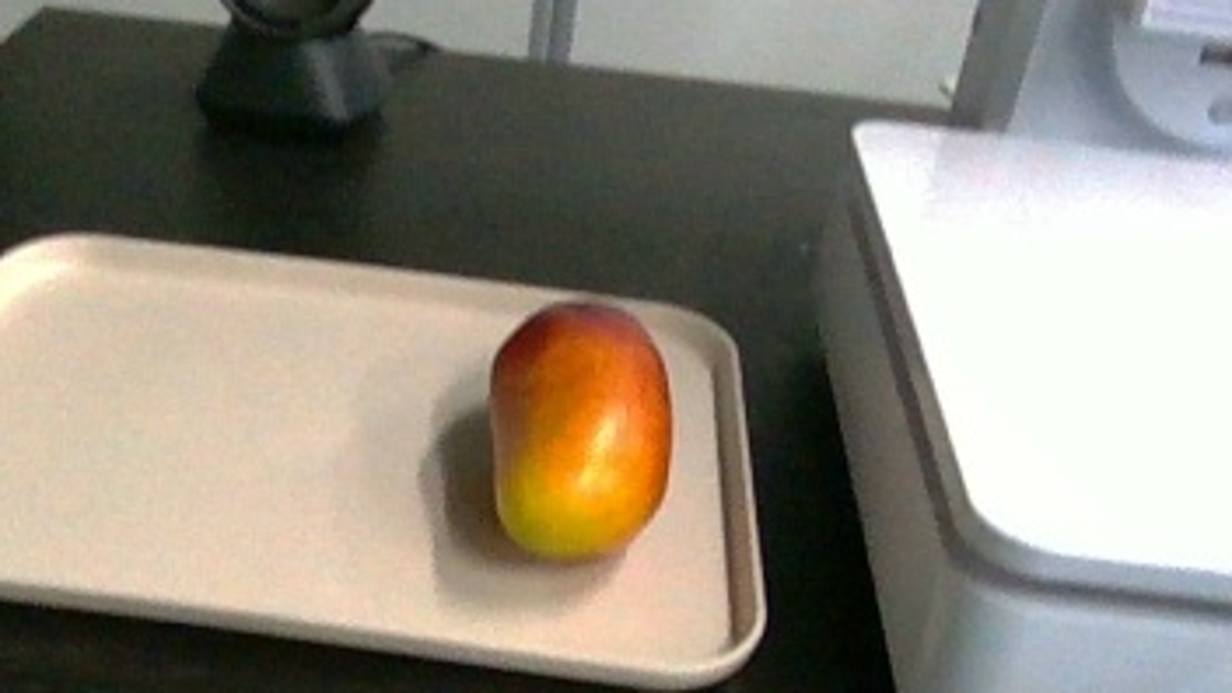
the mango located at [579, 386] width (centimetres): 6
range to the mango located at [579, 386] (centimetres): 45
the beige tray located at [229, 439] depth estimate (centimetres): 50
